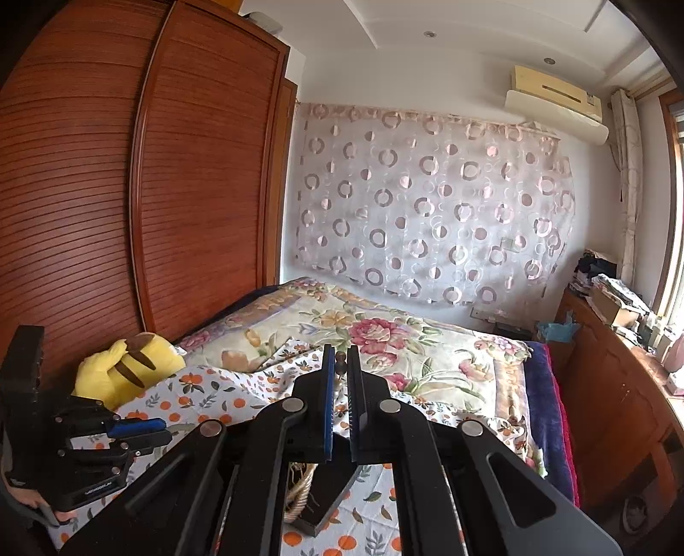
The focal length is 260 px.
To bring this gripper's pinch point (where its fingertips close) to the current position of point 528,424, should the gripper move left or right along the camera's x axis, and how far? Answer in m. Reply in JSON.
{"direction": "right", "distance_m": 0.638}

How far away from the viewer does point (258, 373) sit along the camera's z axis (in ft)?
2.530

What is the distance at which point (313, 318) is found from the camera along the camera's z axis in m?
1.222

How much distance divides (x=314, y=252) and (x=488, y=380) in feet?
5.862

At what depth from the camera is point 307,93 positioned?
189.9 centimetres

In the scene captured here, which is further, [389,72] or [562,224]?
[389,72]

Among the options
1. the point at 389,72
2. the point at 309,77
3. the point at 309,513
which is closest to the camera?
the point at 309,513

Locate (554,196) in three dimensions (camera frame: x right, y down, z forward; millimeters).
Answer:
(1573, -679, 1366)

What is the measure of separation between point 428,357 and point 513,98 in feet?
5.834

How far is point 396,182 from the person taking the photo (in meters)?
1.864

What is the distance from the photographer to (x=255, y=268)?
1.354m

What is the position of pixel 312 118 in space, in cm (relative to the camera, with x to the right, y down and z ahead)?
(-24.1, -147.9, 193.9)

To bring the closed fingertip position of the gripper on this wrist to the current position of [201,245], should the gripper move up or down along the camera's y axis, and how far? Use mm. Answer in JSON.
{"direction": "up", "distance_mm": 215}

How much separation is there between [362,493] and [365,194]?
78.83 inches

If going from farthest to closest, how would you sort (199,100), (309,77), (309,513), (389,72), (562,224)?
(309,77) > (389,72) > (562,224) > (199,100) > (309,513)

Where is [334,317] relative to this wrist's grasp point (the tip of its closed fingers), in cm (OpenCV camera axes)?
(-3.0, 10.4, 112.9)

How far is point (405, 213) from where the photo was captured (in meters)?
1.910

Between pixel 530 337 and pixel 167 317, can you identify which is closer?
pixel 167 317

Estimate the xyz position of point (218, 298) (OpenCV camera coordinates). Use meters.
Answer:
(-0.570, 0.045, 1.137)

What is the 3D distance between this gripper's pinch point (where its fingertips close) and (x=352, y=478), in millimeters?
213

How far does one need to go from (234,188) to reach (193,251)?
345mm

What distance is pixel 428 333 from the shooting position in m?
1.197

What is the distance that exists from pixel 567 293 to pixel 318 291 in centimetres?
186.4

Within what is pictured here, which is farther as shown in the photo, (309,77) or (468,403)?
(309,77)

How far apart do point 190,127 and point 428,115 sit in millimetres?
1658

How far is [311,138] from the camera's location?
200.3 cm

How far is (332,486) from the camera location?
24.2 cm
